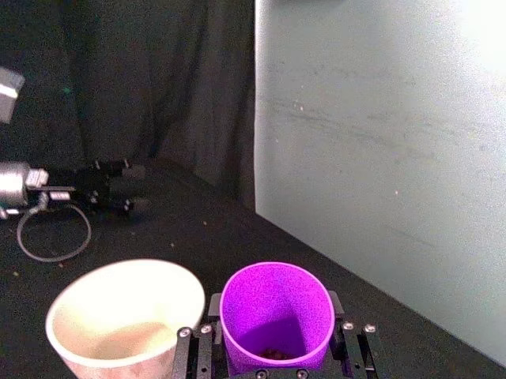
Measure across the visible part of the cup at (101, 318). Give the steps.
True size ≈ 12.8 cm
Edge pixels: (46, 318), (200, 318)
Size in the image = 200 − 46 = 154 px
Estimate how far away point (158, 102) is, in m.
0.899
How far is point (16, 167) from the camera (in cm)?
39.5
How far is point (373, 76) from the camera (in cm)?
70.3
